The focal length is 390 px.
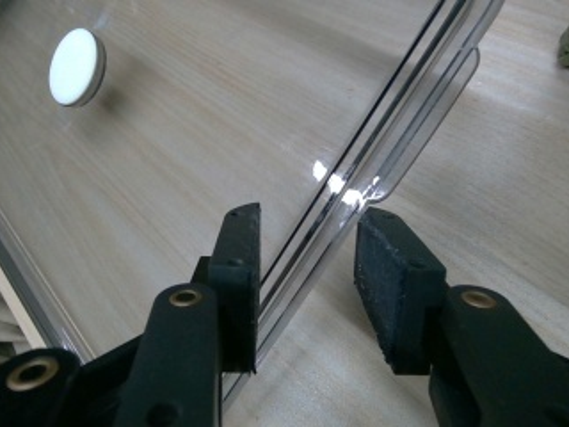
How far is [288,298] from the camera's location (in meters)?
0.137

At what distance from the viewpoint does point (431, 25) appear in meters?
0.146

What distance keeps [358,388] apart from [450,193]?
0.069 meters

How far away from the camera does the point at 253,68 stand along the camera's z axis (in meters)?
0.171

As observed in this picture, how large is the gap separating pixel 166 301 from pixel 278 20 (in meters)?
0.148

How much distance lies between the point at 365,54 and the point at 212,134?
0.071 metres

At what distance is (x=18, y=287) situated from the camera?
0.193 metres

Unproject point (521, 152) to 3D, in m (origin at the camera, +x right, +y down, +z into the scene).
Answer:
(0.075, -0.019, 0.123)

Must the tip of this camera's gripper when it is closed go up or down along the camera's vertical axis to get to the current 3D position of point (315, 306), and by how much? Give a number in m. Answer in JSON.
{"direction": "down", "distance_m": 0.025}

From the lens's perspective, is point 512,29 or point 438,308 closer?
point 438,308

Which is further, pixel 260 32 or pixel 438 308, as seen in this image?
pixel 260 32

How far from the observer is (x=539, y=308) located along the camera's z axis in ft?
0.361

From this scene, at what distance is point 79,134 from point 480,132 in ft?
0.637

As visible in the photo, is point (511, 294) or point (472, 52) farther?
point (472, 52)

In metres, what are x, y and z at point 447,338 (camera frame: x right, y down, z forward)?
(0.028, 0.021, 0.066)

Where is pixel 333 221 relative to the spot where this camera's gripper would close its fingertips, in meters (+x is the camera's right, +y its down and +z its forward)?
(0.011, -0.004, 0.024)

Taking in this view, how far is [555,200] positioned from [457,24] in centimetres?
7.2

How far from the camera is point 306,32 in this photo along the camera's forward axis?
165mm

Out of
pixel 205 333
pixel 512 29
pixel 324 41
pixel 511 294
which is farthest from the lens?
pixel 324 41

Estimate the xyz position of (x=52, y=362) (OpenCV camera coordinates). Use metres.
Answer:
(-0.035, 0.022, 0.057)

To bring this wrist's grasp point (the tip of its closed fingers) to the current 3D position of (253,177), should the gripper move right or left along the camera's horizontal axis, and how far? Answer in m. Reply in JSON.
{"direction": "left", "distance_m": 0.019}

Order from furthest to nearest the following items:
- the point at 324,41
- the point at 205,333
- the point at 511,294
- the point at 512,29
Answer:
the point at 324,41
the point at 512,29
the point at 511,294
the point at 205,333

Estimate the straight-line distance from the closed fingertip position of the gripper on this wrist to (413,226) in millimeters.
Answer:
40

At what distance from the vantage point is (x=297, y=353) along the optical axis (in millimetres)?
130

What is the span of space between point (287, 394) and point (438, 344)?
7.4cm

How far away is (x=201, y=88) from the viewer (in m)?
0.179

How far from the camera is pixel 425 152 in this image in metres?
0.134
